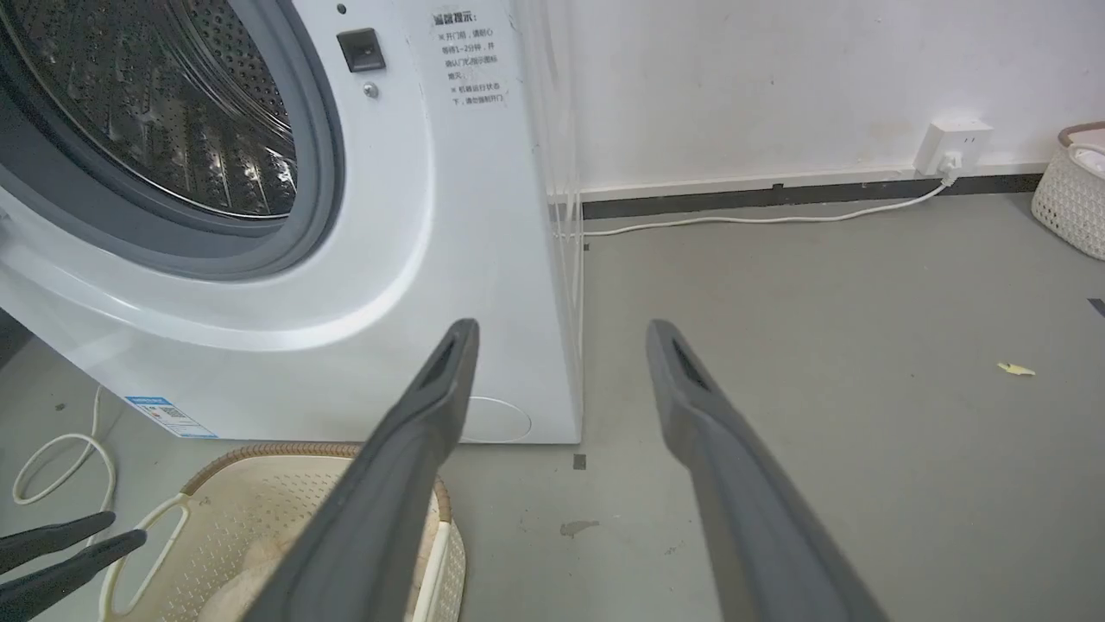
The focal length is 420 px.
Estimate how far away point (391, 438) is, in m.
0.074
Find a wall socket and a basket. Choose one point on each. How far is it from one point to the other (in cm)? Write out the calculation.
Wall socket: at (961, 135), depth ≈ 70.7 cm
Basket: at (262, 486), depth ≈ 47.5 cm
Difference in the image plane ≈ 117.2 cm
Depth difference = 70.7 − 47.5 = 23.2 cm
Total distance = √(difference in the image plane² + depth difference²) = √(117.2² + 23.2²) = 119.5 cm
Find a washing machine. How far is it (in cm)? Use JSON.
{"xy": [308, 126], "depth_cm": 27.8}
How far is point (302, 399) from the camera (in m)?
0.502
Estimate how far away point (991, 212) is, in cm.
76.7
